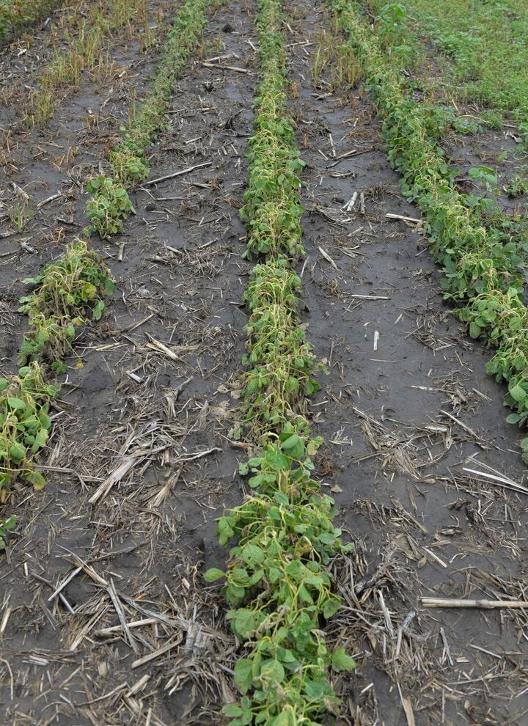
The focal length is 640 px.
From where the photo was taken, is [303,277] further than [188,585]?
Yes

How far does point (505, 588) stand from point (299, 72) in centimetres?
740

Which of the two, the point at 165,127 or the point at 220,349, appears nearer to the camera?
the point at 220,349

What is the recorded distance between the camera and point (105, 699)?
278 centimetres

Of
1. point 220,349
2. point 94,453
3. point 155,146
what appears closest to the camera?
point 94,453

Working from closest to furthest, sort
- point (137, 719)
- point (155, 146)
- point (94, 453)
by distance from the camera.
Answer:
point (137, 719), point (94, 453), point (155, 146)

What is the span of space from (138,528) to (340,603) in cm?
117

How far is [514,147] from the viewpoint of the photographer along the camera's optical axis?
23.0ft

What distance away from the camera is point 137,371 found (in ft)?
14.6

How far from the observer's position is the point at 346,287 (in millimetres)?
5254

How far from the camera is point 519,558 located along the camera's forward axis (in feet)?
11.1

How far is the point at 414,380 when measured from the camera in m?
4.45

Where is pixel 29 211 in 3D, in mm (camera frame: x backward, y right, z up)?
(-5969, -2184, 1412)

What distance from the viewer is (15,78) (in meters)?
8.22

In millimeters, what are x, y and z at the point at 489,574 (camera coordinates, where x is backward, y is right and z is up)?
(-3309, 1165, -1093)

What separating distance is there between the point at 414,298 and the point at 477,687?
9.91 ft

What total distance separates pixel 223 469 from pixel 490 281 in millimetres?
2486

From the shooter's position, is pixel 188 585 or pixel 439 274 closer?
pixel 188 585

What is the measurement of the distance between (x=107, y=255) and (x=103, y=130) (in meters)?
2.44

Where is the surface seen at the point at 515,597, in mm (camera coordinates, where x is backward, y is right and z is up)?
(-3209, 1263, -1174)

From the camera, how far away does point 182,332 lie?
4.81 m

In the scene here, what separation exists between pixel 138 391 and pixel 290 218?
2.05 meters

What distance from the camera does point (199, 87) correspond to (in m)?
8.13
